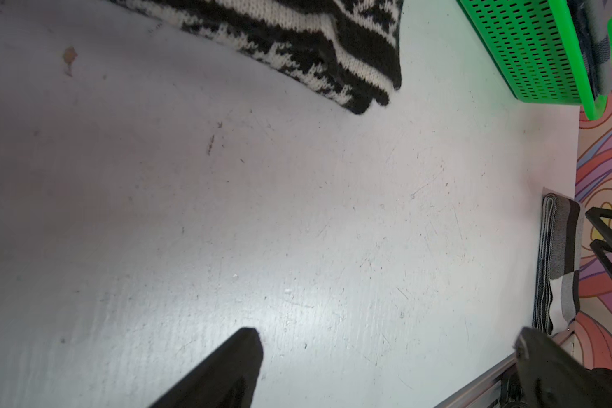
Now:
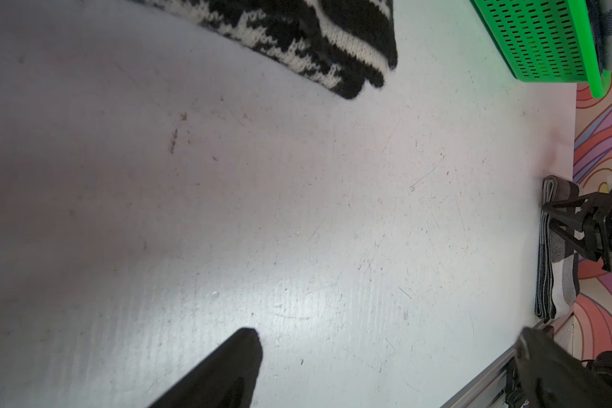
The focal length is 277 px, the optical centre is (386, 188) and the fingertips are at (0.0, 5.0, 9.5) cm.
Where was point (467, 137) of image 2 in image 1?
[467, 152]
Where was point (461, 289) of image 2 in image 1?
[457, 295]
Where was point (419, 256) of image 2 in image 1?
[416, 260]
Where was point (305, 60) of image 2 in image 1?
[322, 81]
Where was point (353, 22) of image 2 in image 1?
[363, 51]
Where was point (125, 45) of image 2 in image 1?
[180, 66]
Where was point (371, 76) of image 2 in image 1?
[378, 96]
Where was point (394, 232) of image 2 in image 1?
[394, 235]
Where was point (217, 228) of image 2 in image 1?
[240, 220]
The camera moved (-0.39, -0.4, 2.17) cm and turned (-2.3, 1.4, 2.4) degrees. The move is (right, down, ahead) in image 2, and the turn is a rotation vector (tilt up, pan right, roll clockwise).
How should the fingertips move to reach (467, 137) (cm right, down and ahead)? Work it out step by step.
Same point in image 1: (467, 152)
Lens distortion: small
With the camera's turn undone = (467, 152) rotated by (2.3, -1.4, -2.4) degrees = (458, 138)
Parallax in x = 458 - 467 = -9 px, too small to triangulate
Estimated depth: about 30.0 cm
Right of the camera: about 8.8 cm
Down from the camera: about -5.2 cm
Offset = (right, down, depth) - fingertips = (8.8, -5.2, 30.0) - (0.0, 5.0, 9.5) = (8.8, -10.2, 20.5) cm
Would the fingertips close on that exact spot? no
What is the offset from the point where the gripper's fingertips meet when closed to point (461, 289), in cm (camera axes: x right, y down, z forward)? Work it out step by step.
Same point in image 1: (457, 295)
Lens distortion: small
With the camera's turn undone = (457, 295) rotated by (2.3, -1.4, -2.4) degrees = (453, 279)
Parallax in y = 279 - 289 = -10 px
Pixels from centre = 279 - 188 = 91 px
Depth = (focal length * move down - pixels from centre * move ahead) / parallax = (277 * (-0.4) - 91 * 2.17) / (-10) = (-110.8 - 197.47) / (-10) = -308.27 / (-10) = 30.8 cm
Right of the camera: about 8.4 cm
Down from the camera: about 10.5 cm
Offset = (right, down, depth) - fingertips = (8.4, 10.5, 30.8) - (0.0, 5.0, 9.5) = (8.4, 5.5, 21.3) cm
Would the fingertips close on that exact spot? no
